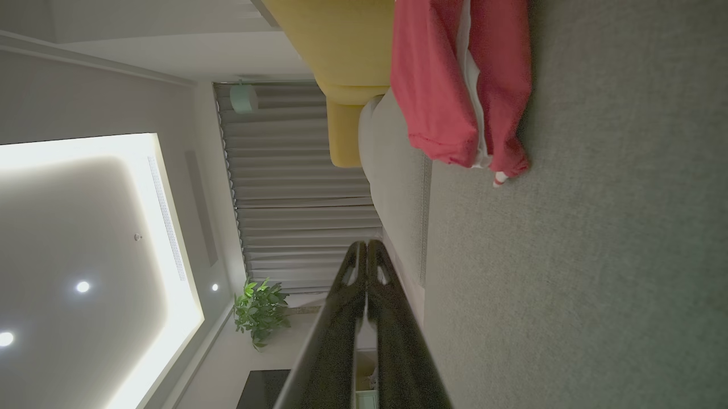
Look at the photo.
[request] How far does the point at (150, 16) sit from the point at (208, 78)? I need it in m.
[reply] Roughly 1.755 m
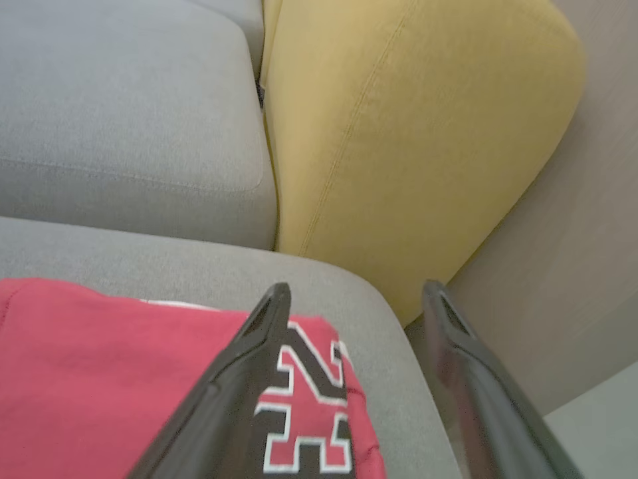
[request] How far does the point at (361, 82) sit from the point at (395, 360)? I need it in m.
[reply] Roughly 0.290 m
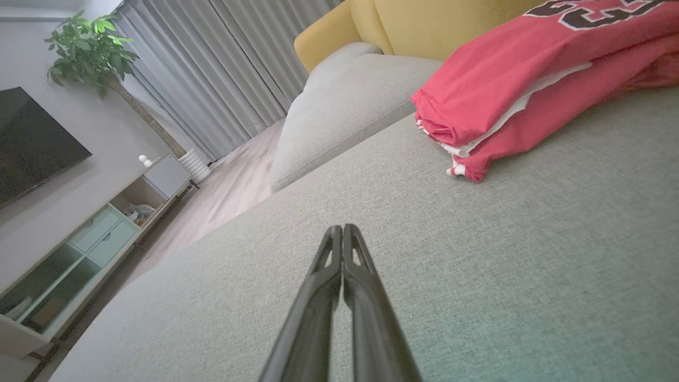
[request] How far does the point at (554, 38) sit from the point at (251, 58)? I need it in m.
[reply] Roughly 3.737 m
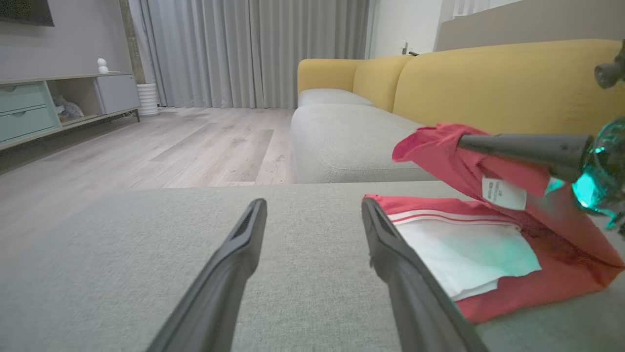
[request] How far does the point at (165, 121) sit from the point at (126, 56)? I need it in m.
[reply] Roughly 0.960 m
